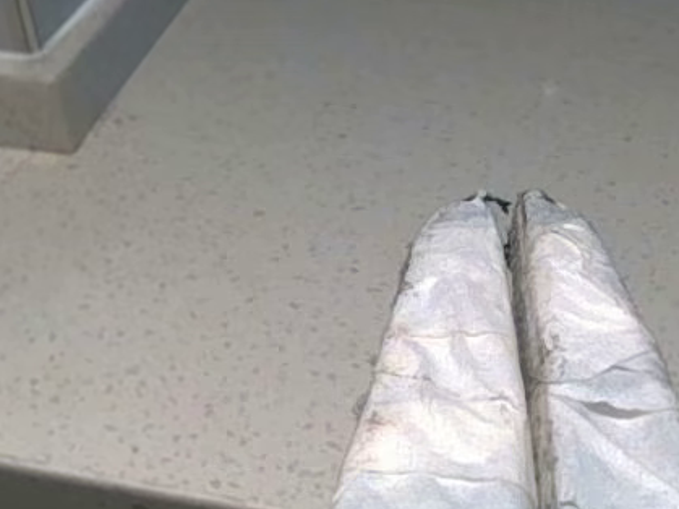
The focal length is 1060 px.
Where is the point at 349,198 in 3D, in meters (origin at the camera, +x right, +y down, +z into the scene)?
(0.006, -0.024, 0.468)

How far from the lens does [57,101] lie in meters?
0.483

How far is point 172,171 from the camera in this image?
489mm

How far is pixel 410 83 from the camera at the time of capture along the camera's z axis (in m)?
0.539

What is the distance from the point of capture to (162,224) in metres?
0.460

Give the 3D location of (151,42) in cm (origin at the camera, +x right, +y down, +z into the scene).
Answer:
(-9.8, -11.2, 57.0)

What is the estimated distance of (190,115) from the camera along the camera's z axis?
20.61 inches

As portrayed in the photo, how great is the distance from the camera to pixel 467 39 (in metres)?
0.573

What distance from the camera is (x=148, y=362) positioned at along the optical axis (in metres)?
0.399

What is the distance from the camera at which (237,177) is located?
483 millimetres

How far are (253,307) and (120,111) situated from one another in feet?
0.525

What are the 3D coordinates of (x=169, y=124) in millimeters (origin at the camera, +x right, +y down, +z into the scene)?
(-81, -63, 519)

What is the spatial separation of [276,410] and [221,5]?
306 mm

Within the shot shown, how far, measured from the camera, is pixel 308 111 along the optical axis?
0.523 metres
